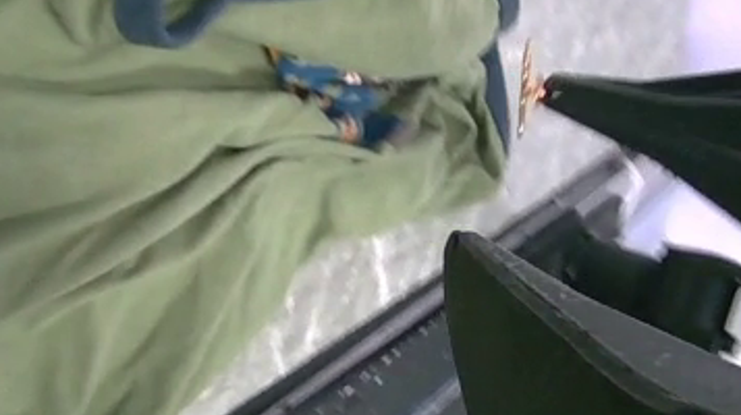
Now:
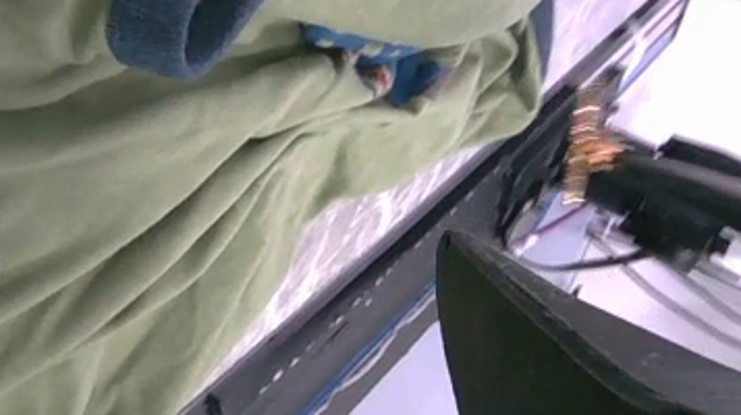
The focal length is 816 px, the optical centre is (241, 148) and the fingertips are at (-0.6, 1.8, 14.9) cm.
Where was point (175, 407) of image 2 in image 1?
[180, 391]
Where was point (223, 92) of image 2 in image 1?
[204, 93]
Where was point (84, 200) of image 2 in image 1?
[100, 160]
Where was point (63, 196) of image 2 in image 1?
[84, 153]
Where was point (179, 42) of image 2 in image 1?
[160, 14]
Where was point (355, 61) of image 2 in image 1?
[323, 106]
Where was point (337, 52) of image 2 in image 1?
[303, 93]
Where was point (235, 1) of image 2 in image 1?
[205, 3]
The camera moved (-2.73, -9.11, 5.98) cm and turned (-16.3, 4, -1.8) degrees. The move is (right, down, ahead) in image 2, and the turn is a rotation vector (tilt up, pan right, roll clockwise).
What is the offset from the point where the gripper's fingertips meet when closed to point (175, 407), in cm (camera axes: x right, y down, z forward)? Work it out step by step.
Match in image 1: (180, 391)
Lens distortion: small
With the camera's turn undone = (180, 391) rotated by (16.3, -4, 1.8) degrees = (122, 150)
Disparity in y = 150 - 407 = -257 px
Pixels from centre = 150 - 148 = 2 px
Depth = (focal length * move down - pixels from centre * move ahead) / disparity = (816 * (-9.11) - 2 * 5.98) / (-257) = (-7433.76 - 11.96) / (-257) = -7445.72 / (-257) = 29.0 cm
Right of the camera = (x - centre x) * depth / focal length = (175 - 241) * 29.0 / 816 = -2.3 cm
Down from the camera = (y - centre y) * depth / focal length = (407 - 148) * 29.0 / 816 = 9.2 cm
Offset = (right, down, depth) - fingertips = (-2.3, 9.2, 29.0) - (-0.6, 1.8, 14.9) = (-1.7, 7.4, 14.1) cm
Between the fingers? no
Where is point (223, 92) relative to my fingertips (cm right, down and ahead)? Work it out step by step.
Match in image 1: (204, 93)
Lens distortion: small
With the camera's turn undone = (204, 93) rotated by (16.3, -4, 1.8) degrees = (148, -155)
Disparity in y = -155 - 92 = -247 px
Pixels from centre = -155 - 148 = -303 px
Depth = (focal length * move down - pixels from centre * move ahead) / disparity = (816 * (-9.11) - (-303) * 5.98) / (-247) = (-7433.76 - (-1811.94)) / (-247) = -5621.82 / (-247) = 22.8 cm
Right of the camera = (x - centre x) * depth / focal length = (223 - 241) * 22.8 / 816 = -0.5 cm
Down from the camera = (y - centre y) * depth / focal length = (92 - 148) * 22.8 / 816 = -1.6 cm
Offset = (right, down, depth) - fingertips = (-0.5, -1.6, 22.8) - (-0.6, 1.8, 14.9) = (0.1, -3.4, 7.9) cm
Between the fingers? no
